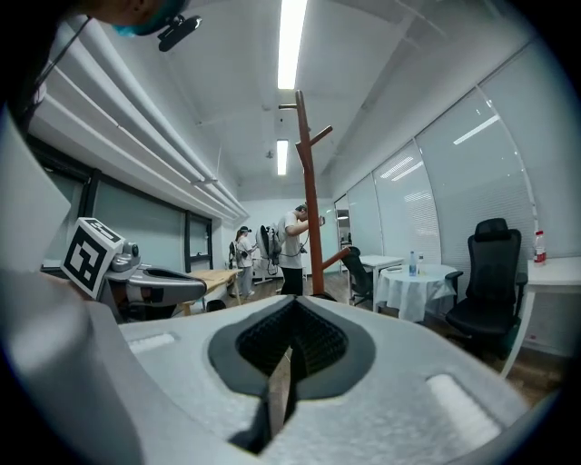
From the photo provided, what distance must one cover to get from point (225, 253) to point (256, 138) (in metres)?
2.89

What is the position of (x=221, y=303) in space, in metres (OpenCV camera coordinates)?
(-1.131, 1.194, 1.880)

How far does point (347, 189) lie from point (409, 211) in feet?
6.69

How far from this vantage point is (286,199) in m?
4.46

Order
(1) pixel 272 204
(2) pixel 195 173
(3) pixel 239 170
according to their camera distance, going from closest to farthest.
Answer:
1. (2) pixel 195 173
2. (3) pixel 239 170
3. (1) pixel 272 204

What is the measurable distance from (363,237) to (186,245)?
3.65m

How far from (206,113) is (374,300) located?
398.3 cm

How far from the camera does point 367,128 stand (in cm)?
229.5

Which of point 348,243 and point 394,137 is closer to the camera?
point 394,137

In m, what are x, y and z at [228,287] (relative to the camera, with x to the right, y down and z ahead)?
(-1.773, 1.608, 3.385)

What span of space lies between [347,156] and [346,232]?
7.787ft

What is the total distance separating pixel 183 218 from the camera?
216.4 centimetres

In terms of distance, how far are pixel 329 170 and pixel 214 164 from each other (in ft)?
11.97

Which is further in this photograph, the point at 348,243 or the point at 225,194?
the point at 348,243

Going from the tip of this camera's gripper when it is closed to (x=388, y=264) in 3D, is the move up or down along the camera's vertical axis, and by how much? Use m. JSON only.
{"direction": "down", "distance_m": 0.451}

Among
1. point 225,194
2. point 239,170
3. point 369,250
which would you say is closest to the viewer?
point 225,194

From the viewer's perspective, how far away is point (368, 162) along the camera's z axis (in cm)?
251.0

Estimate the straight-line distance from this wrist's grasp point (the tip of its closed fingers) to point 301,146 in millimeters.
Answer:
366

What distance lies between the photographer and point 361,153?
105.04 inches

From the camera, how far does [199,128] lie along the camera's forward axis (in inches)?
72.49

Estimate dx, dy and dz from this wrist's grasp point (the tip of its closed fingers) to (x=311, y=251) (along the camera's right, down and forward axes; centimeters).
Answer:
(6.1, 1.1, 28.1)

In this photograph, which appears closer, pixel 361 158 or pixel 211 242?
pixel 361 158

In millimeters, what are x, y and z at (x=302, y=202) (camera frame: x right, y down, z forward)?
(329, -901, 4516)

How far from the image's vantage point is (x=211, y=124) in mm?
1999

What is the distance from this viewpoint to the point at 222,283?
1410mm

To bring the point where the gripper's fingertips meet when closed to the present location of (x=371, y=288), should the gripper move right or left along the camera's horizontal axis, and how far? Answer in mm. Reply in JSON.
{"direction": "right", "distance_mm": 1164}

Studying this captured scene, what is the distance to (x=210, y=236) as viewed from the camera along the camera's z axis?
3101 millimetres
